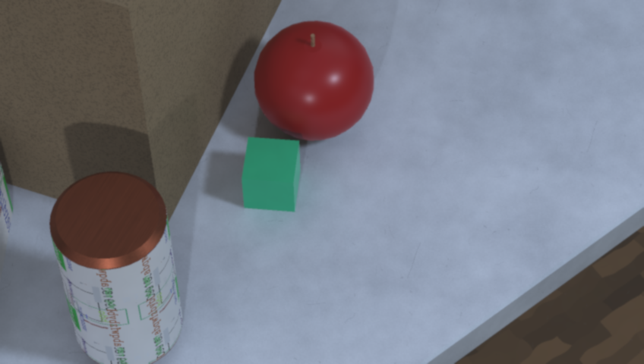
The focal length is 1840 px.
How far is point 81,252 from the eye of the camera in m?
1.018

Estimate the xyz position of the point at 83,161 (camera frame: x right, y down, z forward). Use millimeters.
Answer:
(-147, -13, 1136)

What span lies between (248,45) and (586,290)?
2.805 ft

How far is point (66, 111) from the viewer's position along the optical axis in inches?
43.18

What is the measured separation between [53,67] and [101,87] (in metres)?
0.030

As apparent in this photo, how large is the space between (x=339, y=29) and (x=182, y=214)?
15.6cm

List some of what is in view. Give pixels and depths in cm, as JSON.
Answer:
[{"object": "cube", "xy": [271, 174], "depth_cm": 115.5}]

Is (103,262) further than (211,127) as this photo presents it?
No

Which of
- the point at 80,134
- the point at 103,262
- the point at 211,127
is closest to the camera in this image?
the point at 103,262

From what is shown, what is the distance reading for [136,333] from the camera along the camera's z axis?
1077mm

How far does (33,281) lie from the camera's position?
1.151 m

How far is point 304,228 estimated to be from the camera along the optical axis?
1171 mm

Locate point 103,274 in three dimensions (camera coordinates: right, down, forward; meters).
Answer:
(-0.121, 0.051, 1.021)

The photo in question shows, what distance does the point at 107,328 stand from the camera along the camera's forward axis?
107.1 centimetres

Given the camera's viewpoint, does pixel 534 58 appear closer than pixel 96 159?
No

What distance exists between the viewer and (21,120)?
1124mm

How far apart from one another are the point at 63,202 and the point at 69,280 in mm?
45

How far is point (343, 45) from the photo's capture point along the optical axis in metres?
1.169
